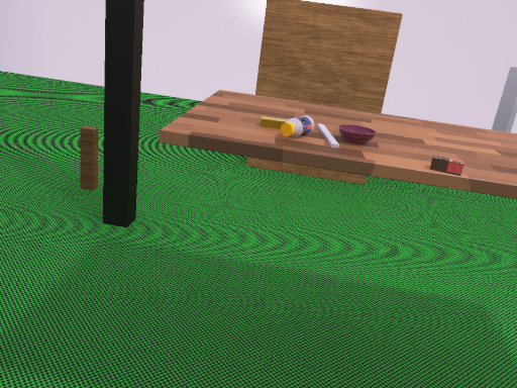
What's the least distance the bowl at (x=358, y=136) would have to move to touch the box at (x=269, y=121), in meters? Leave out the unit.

0.12

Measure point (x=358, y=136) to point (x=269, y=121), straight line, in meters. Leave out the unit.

0.22

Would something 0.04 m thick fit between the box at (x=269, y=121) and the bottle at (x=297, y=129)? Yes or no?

No

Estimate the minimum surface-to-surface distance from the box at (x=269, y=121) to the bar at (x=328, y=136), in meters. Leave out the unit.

0.08

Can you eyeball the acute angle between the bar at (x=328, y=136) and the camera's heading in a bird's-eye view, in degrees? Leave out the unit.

5

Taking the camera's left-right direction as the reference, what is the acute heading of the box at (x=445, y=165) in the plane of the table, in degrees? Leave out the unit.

23

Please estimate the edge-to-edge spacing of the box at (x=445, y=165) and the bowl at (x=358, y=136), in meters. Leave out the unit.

0.15

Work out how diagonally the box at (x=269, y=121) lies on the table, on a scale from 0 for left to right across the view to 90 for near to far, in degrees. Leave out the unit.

2

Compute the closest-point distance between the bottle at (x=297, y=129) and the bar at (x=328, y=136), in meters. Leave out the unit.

0.03

